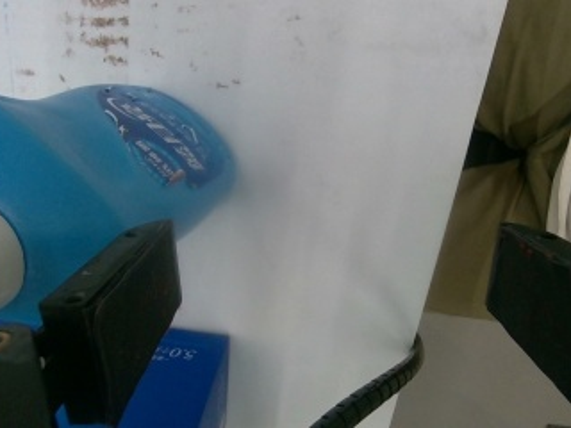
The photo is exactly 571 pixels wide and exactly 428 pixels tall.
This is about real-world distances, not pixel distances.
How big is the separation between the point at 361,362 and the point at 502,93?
27.1 centimetres

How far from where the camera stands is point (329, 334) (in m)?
0.292

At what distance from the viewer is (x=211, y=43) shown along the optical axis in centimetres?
23.9

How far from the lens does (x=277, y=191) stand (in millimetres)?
263

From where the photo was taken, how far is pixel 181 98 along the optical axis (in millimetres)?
249

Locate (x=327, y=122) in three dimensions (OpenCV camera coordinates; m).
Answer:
(0.027, -0.059, 0.249)

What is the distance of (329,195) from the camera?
0.860 feet

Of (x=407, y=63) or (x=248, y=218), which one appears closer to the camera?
(x=407, y=63)

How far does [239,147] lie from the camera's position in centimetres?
25.6

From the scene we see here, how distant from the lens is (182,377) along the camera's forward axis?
25.3cm

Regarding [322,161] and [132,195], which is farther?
[322,161]

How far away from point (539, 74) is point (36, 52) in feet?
1.278

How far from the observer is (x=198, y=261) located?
279mm

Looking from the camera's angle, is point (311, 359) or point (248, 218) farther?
point (311, 359)

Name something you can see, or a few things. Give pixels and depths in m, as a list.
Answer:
- blue bottle [68, 170]: 0.104 m

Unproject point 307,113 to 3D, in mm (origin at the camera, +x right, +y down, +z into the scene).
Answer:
(14, -64, 248)

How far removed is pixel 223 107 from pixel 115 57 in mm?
74

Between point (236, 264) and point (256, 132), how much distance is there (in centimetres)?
9.4
